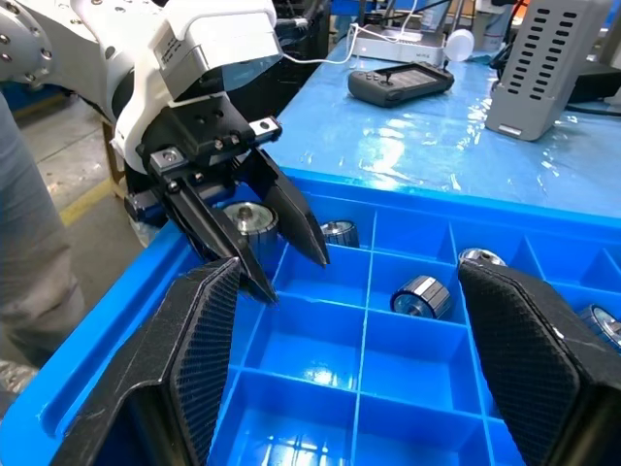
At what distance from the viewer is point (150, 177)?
0.187 metres

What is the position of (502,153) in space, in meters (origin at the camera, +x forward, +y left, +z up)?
(0.484, -0.252, 0.105)

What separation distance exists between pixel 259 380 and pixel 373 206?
14.5cm

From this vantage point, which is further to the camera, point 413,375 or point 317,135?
point 317,135

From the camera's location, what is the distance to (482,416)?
0.161m

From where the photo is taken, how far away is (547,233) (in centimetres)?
25.4

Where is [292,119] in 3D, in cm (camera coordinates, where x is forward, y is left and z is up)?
(52.7, 1.7, 16.0)

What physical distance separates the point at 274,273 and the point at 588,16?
1.577 ft

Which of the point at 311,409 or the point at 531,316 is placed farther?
the point at 311,409

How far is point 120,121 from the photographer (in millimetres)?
180

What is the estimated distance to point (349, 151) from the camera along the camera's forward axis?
0.452 meters

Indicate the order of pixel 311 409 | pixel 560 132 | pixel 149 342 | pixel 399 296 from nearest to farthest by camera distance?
1. pixel 149 342
2. pixel 311 409
3. pixel 399 296
4. pixel 560 132

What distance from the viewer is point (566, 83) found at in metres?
0.489

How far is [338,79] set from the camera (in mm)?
701

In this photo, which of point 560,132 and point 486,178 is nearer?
point 486,178

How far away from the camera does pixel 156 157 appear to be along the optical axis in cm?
17.5

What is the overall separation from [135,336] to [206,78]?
11.4 centimetres

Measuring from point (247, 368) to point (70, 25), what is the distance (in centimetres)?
20.8

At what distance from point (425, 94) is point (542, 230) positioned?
468mm

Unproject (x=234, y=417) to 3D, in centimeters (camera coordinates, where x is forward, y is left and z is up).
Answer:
(17.5, 3.3, -8.4)

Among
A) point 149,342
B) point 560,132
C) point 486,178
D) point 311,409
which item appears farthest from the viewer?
point 560,132

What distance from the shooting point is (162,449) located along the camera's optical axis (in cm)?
6.2

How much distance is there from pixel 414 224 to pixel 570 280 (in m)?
0.116
